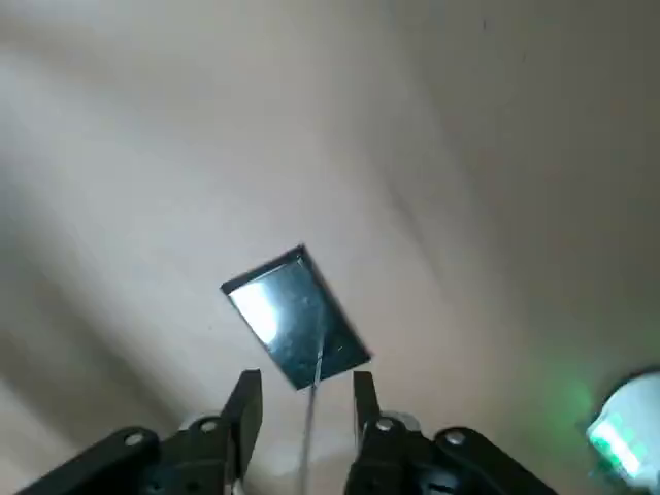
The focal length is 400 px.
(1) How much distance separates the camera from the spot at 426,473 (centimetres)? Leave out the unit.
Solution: 9.7
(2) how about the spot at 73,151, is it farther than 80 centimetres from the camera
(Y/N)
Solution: N.
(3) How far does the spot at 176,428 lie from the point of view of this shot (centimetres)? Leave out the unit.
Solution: 67.7
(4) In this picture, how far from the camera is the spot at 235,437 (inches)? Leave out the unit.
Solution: 4.5
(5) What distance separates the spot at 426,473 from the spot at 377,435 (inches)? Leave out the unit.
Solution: 0.6
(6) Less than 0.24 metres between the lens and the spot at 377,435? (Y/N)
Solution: Y.
